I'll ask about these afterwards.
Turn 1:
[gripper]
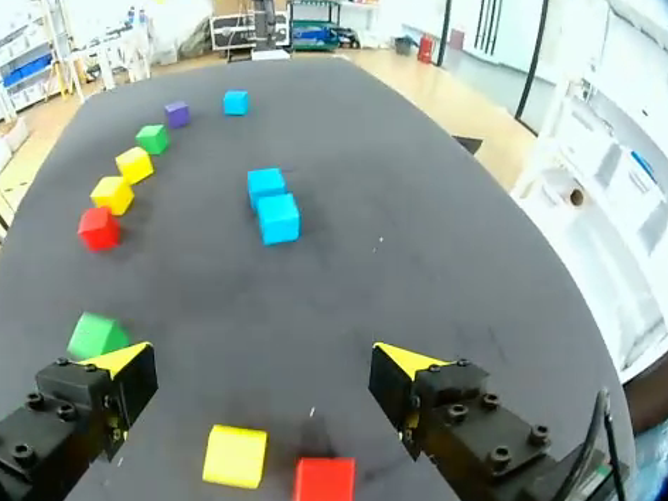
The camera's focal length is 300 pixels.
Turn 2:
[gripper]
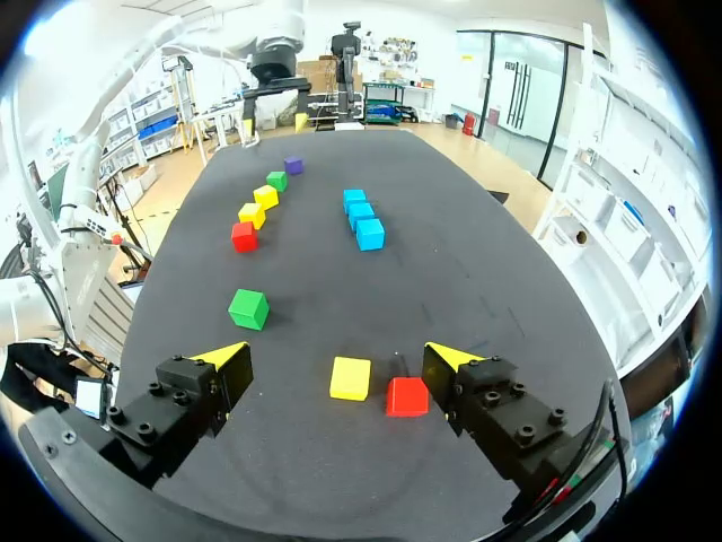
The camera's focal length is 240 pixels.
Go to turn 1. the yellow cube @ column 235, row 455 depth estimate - 12.5 centimetres
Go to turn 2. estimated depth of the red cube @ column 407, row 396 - 16.2 centimetres
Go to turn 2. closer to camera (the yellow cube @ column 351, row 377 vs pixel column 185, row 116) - the yellow cube @ column 351, row 377
